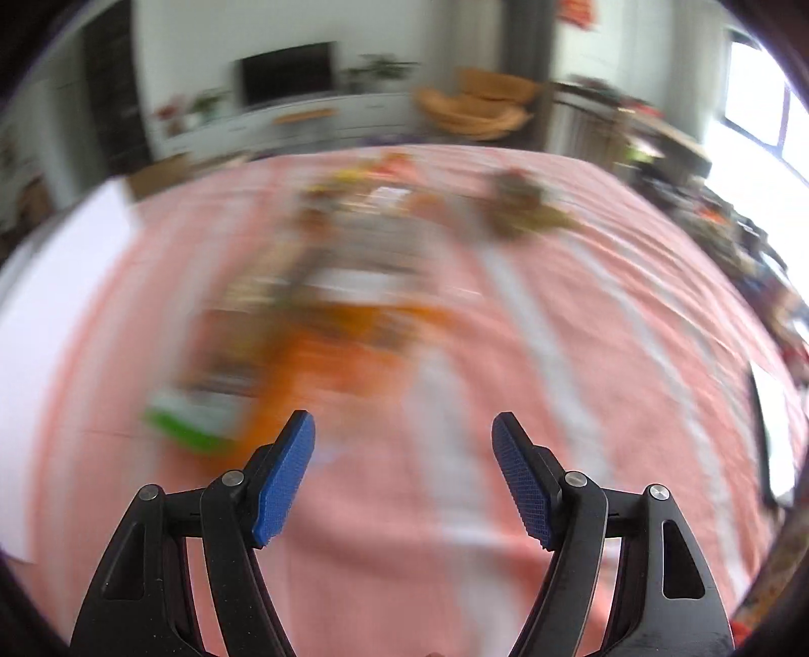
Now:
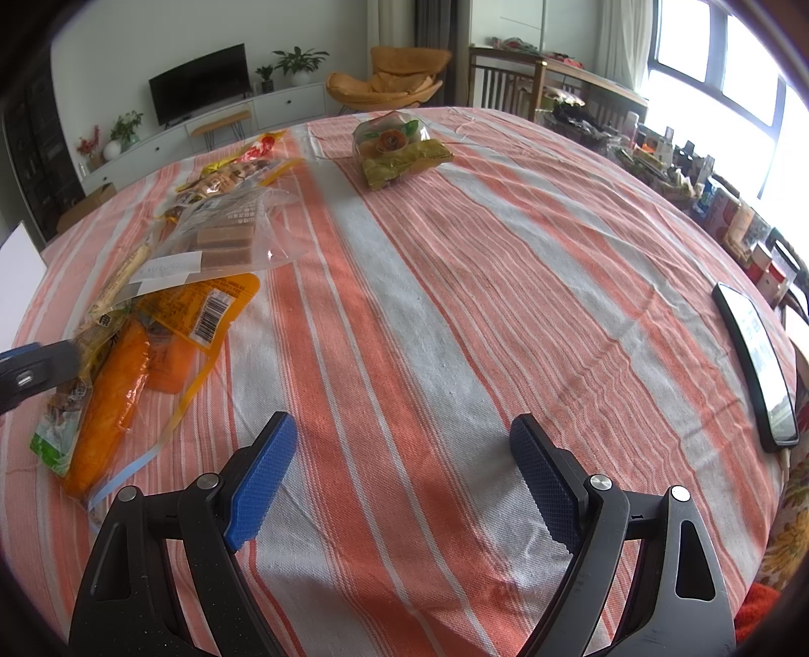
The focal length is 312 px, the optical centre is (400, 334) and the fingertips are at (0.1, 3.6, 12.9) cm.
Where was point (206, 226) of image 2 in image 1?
[376, 245]
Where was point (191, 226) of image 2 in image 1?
[357, 240]
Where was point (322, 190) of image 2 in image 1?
[459, 227]
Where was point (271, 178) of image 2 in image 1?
[411, 204]
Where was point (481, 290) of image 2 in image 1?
[592, 350]
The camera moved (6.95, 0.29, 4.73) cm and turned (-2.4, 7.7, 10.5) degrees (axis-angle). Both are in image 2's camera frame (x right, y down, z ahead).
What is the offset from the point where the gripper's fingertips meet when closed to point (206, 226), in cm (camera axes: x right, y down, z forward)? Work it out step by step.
Same point in image 1: (376, 245)
Lens distortion: too large to triangulate
Estimated depth ≈ 15.5 cm
Right of the camera ≈ -11.8 cm
Down from the camera ≈ -6.6 cm
Offset = (right, down, depth) − fingertips = (-11.8, -6.6, 15.5) − (0.1, 3.6, 12.9) = (-11.9, -10.2, 2.6) cm
Between the fingers? no
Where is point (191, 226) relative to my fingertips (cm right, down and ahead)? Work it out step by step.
Same point in image 1: (357, 240)
Lens distortion: too large to triangulate
Estimated depth ≈ 16.1 cm
Right of the camera ≈ -13.6 cm
Down from the camera ≈ -7.0 cm
Offset = (right, down, depth) − fingertips = (-13.6, -7.0, 16.1) − (0.1, 3.6, 12.9) = (-13.7, -10.6, 3.2) cm
Between the fingers? no
